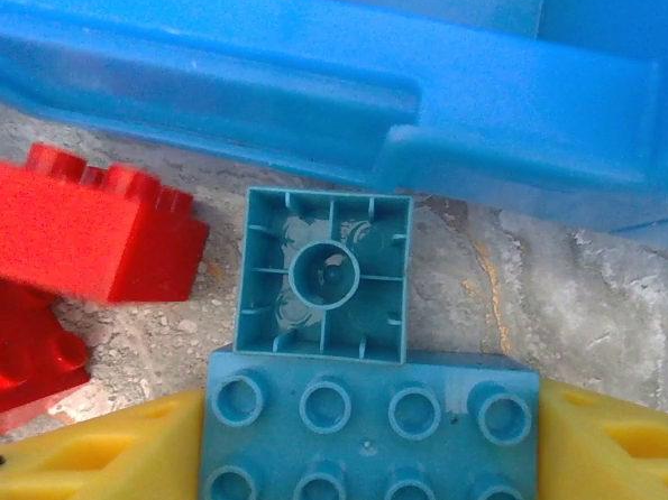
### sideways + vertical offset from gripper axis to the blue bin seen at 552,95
The lateral and vertical move bringing the gripper in line with the blue bin seen at 552,95 is 2.1 centimeters to the right and 6.5 centimeters up.

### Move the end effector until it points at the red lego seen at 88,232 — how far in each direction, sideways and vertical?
To center the red lego seen at 88,232 on the tool axis, the gripper moves 4.9 centimeters to the left and 4.0 centimeters up.

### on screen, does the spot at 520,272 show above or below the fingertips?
In the picture, the spot at 520,272 is above the fingertips.

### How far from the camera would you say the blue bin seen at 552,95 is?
Measured from the camera, the blue bin seen at 552,95 is 5.0 centimeters away.

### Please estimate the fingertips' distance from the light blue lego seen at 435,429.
Distance from the claw tips to the light blue lego seen at 435,429 is estimated at 2.1 centimeters.

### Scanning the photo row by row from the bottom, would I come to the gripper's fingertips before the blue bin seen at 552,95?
Yes.

